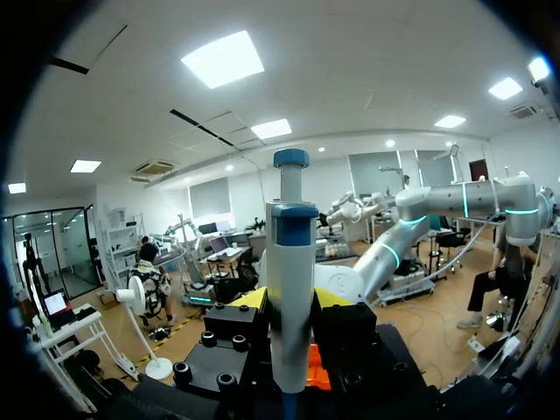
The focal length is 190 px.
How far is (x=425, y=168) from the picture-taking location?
448.8 centimetres

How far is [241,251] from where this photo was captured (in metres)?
2.491

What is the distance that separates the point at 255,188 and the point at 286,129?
2.647 meters

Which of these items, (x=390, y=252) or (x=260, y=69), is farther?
(x=260, y=69)

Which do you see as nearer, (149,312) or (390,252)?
(390,252)

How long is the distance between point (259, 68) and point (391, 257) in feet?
5.766

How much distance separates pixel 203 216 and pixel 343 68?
5.489m

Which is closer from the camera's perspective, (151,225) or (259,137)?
(259,137)

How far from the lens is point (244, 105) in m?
1.970

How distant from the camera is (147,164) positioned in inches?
108.73

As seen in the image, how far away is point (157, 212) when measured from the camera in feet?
14.391

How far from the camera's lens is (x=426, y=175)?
4.500 metres

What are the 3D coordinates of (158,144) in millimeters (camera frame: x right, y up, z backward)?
(-2071, 1187, -2256)

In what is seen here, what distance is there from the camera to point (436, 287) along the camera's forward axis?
1.741 meters

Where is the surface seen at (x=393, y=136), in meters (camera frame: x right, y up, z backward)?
(2.336, 1.840, -3.387)

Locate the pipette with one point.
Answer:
(289, 236)

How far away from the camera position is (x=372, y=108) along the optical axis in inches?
91.09

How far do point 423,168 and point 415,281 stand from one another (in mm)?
4544
